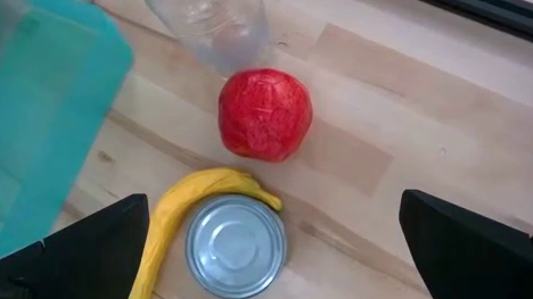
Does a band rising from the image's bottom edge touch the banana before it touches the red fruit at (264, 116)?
Yes.
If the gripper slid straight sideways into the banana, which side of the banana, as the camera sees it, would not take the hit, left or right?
Left.
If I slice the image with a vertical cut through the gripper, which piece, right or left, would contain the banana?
Left.
